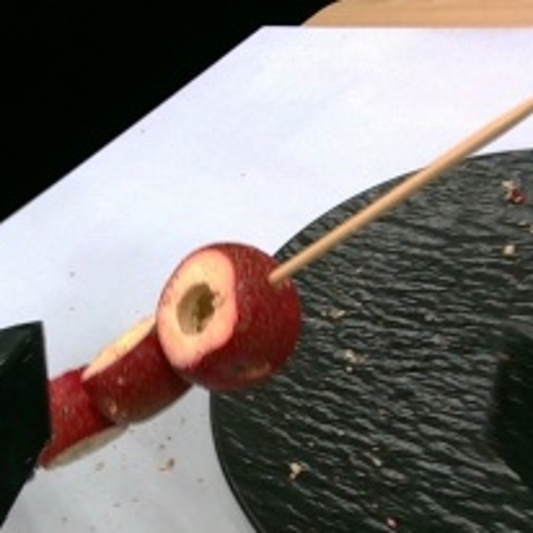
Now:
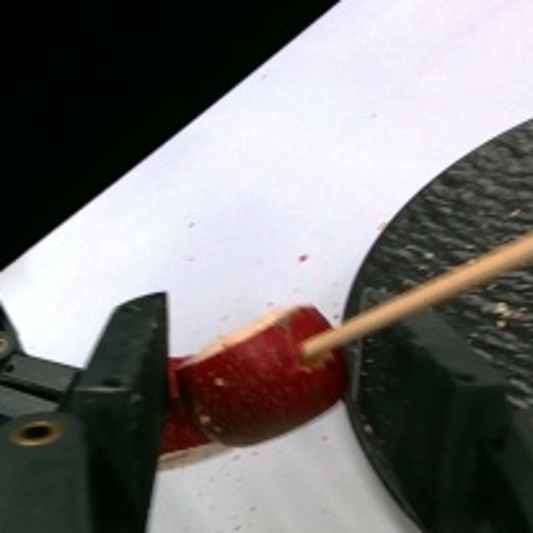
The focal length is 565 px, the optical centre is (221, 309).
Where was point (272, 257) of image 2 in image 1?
[150, 306]
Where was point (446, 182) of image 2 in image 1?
[302, 241]
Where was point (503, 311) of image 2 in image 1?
[350, 357]
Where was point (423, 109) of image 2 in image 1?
[285, 172]
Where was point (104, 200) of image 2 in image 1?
out of view
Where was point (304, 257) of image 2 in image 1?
hidden
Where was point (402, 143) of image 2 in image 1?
[267, 202]
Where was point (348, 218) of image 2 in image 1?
hidden
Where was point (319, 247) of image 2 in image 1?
hidden
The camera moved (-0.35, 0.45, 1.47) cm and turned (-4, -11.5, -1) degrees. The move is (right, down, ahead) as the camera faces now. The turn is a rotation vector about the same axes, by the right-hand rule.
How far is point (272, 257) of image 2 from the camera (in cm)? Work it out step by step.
In image 1: (150, 306)
Lens distortion: small
Corrected for the turn = (150, 306) rotated by (4, 11.5, 1) degrees = (264, 266)
Shift in y = 266 - 257 = 9 px, too small to triangulate
Estimated depth ~ 31.0 cm
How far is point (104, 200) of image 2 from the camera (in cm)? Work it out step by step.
In image 1: out of view, so can't triangulate
Estimated depth ~ 50.7 cm
